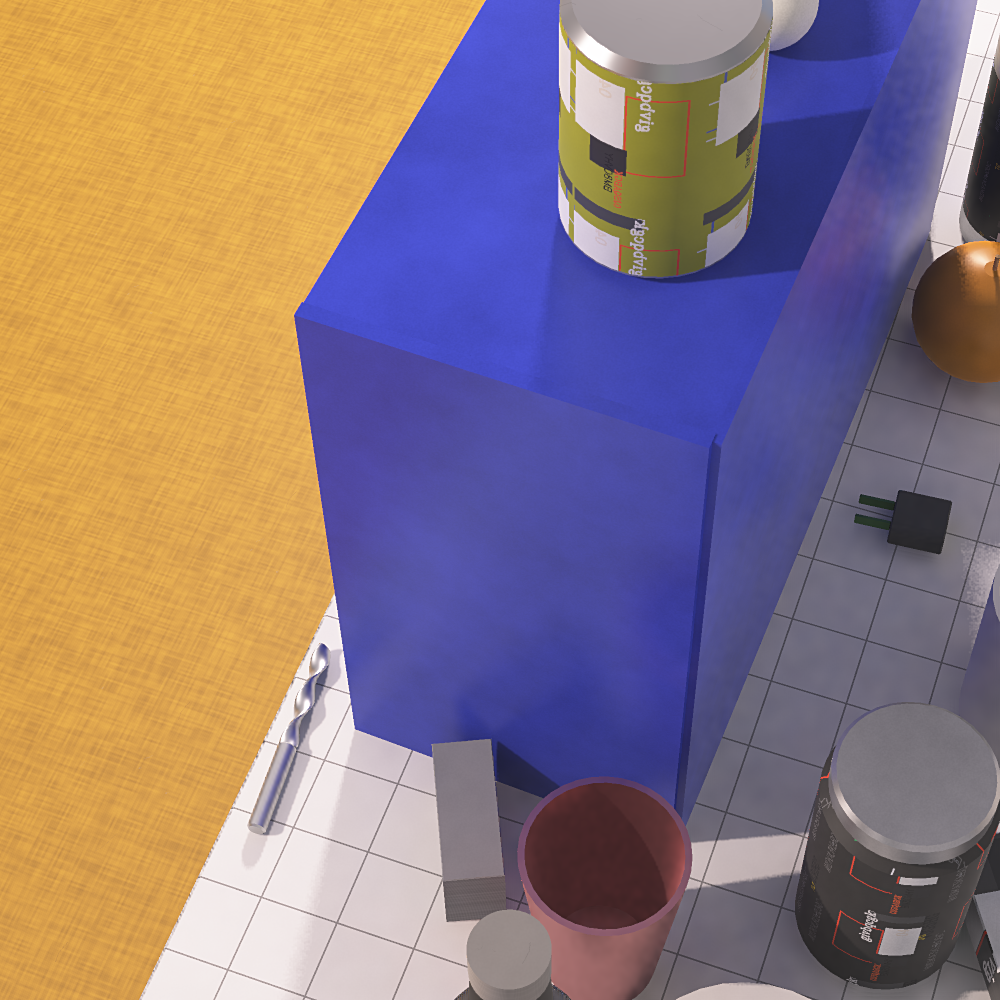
[request] Figure out the depth difference between the jar seen at (897, 844) and the closer can seen at (660, 129)
[reply] The jar seen at (897, 844) sits 13 centimetres further back.
[request] Quick one: the block seen at (469, 829) nearer the lens than the point at (632, 427)? Write 1 for yes and 0 for no.
[reply] 0
[request] Depth-wise, the point at (581, 891) or the point at (995, 182): which comes first?
[reply] The point at (581, 891) is the nearer one.
